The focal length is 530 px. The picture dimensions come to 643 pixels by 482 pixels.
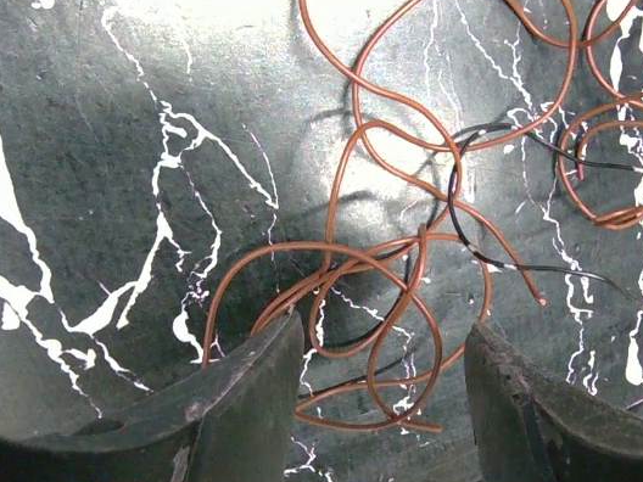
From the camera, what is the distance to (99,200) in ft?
0.498

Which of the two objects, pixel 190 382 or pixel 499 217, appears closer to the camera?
pixel 190 382

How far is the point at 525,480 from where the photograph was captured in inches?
3.08

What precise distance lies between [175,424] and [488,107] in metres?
0.138

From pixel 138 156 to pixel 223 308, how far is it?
0.168ft

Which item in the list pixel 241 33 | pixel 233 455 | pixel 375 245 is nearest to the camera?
pixel 233 455

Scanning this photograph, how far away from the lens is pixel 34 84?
14.1 centimetres

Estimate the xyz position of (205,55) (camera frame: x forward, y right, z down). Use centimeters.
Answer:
(14.7, -3.0, -4.9)

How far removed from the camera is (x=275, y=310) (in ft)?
0.552

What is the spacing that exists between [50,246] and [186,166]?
4.2cm

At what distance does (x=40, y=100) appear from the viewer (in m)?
0.142

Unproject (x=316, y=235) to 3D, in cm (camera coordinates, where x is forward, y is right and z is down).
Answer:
(16.8, -0.1, -0.2)

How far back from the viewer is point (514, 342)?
0.199 metres

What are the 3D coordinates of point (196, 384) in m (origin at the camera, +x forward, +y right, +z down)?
(0.097, -0.022, 0.026)

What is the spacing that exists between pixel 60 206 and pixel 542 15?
0.154 m

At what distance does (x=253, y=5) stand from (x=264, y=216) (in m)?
0.058

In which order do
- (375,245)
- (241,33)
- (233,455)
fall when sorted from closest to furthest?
(233,455) → (241,33) → (375,245)

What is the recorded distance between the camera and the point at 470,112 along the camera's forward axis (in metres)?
0.168

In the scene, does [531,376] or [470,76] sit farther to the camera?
[470,76]

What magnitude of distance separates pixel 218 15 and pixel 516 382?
0.118 metres

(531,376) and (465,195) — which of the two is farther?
(465,195)

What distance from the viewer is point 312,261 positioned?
0.171 meters

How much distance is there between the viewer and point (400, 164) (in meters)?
0.168
